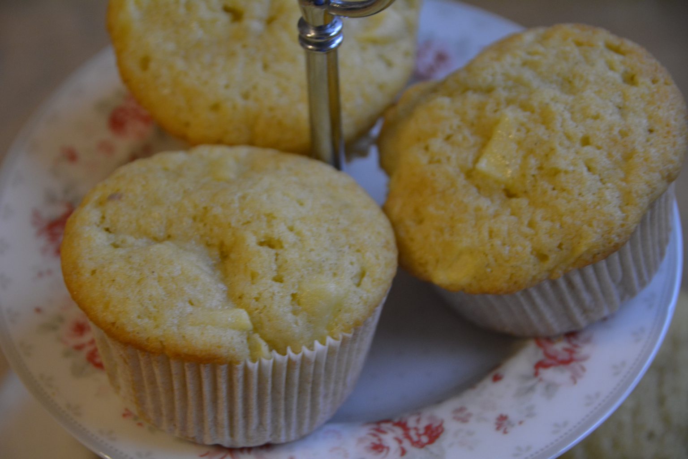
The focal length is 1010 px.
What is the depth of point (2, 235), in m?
0.264
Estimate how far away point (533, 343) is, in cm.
24.7
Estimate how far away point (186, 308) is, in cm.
20.8
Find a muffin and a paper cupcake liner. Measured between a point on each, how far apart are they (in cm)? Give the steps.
Muffin: pixel (229, 289), depth ~ 21.4 cm
Paper cupcake liner: pixel (240, 388), depth ~ 21.2 cm
Gap across the image ~ 2.1 cm
Depth gap = 21.4 - 21.2 = 0.2 cm
Total distance = sqrt(gap across the image**2 + depth gap**2) = sqrt(2.1**2 + 0.2**2) = 2.1 cm
